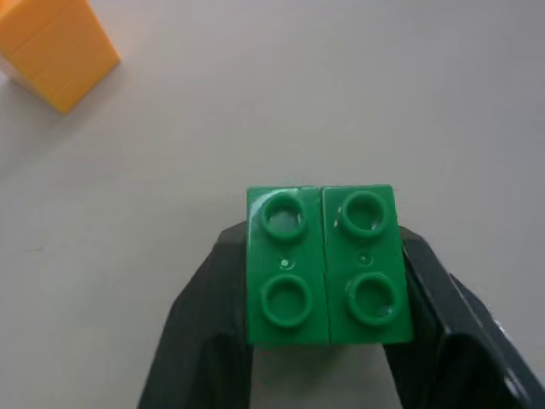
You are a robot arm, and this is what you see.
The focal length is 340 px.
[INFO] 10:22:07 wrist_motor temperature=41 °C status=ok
Seen from the camera, which is farther off, the surface at (x=65, y=121) or the surface at (x=297, y=304)? Answer in a sentence.
Answer: Of the surface at (x=65, y=121) and the surface at (x=297, y=304), the more distant from the viewpoint is the surface at (x=65, y=121).
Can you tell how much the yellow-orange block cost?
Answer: No, I can't tell its price
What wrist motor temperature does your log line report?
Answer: 41 °C
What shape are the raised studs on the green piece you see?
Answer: Round, with hollow centers
What's the depth to the surface at (x=402, y=255)? Answer in a sentence.
Answer: The z-distance from the camera to the surface at (x=402, y=255) is 3.0 in.
Could you estimate how far the green cube located at (x=325, y=266) is from the camera? Answer in a sentence.
Answer: In this image, the depth of the green cube located at (x=325, y=266) is roughly 2.8 in.
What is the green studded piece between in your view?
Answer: Your black gripper fingers
